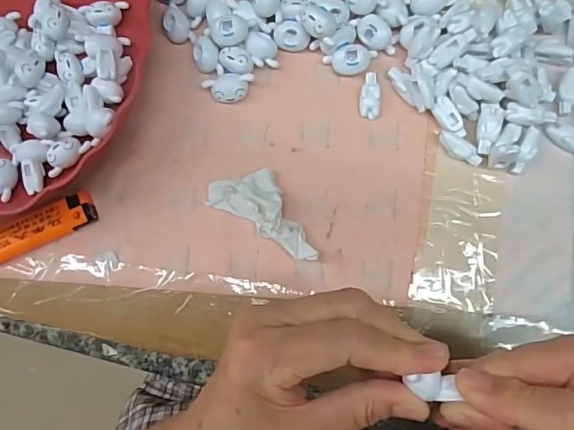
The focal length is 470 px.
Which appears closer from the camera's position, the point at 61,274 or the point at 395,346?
the point at 395,346

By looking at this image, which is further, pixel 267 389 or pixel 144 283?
pixel 144 283

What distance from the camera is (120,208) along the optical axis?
0.314 m

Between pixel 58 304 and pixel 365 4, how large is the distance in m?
0.284

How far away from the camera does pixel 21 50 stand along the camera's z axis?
315mm

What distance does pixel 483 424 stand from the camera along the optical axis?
0.196 metres

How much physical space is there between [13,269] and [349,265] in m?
0.230

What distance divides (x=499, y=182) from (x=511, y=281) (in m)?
0.061

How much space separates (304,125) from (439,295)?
0.454ft

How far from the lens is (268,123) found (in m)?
0.315

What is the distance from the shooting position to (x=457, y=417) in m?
0.200

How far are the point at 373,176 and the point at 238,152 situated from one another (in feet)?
0.297

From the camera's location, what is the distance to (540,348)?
19.5 centimetres

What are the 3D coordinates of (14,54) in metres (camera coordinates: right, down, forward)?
(-0.188, -0.110, 0.310)

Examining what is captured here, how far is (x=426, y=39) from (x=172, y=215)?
0.197 metres

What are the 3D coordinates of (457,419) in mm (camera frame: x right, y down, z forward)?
(71, 86, 200)

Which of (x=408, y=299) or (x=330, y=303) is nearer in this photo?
(x=330, y=303)

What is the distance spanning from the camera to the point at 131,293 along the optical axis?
1.008ft

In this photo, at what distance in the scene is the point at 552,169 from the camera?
0.296 meters

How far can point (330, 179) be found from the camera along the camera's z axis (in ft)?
1.004

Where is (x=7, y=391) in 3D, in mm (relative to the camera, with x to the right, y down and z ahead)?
(-663, 418, 1072)
